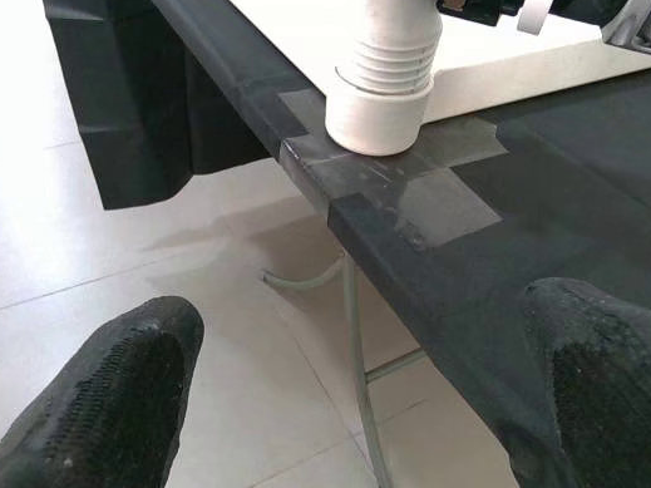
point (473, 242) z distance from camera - 0.254 metres
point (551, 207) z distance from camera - 0.275 metres
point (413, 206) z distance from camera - 0.271 metres
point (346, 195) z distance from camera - 0.273 metres
